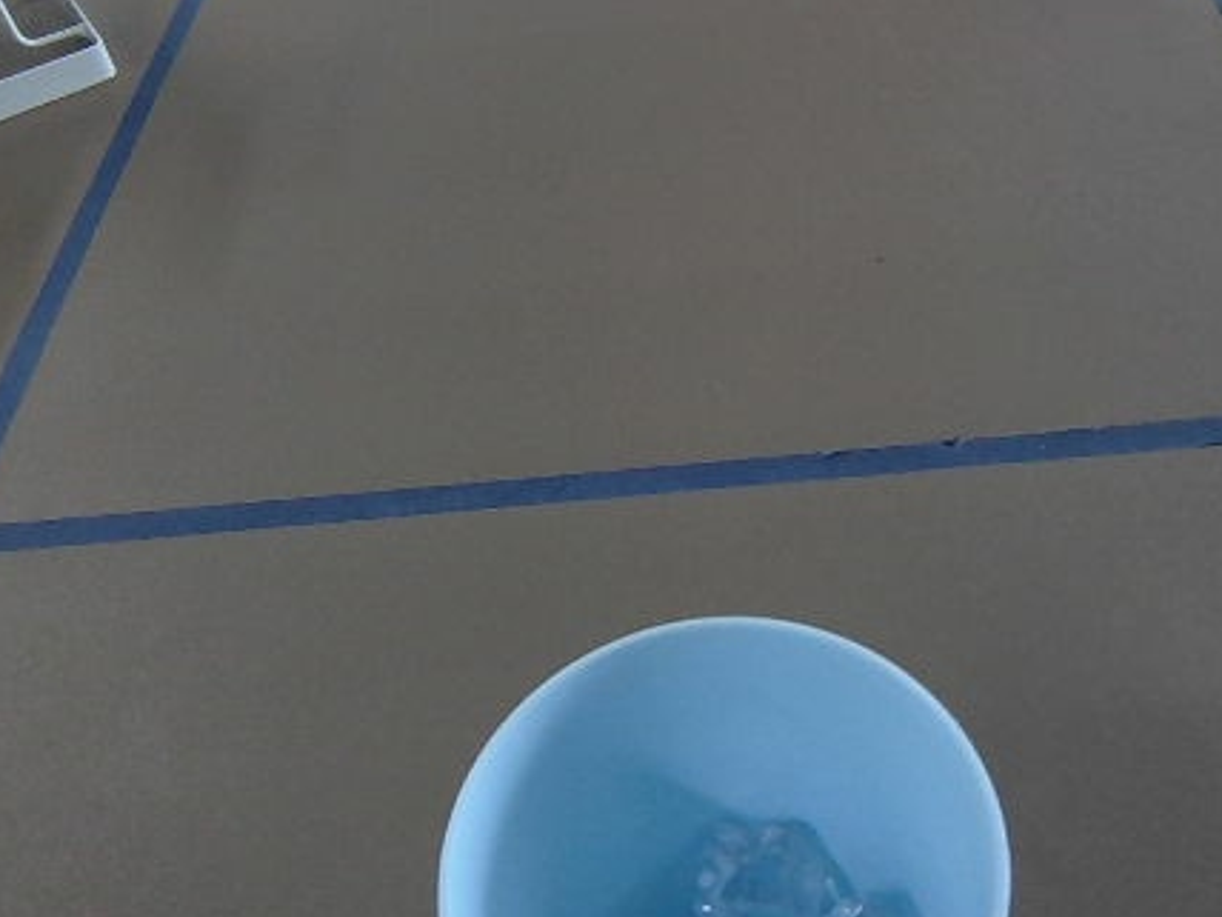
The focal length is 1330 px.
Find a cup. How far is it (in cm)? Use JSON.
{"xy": [686, 727], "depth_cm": 21.7}
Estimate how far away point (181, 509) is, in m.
0.351
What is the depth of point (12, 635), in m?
0.328
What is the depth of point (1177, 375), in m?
0.352
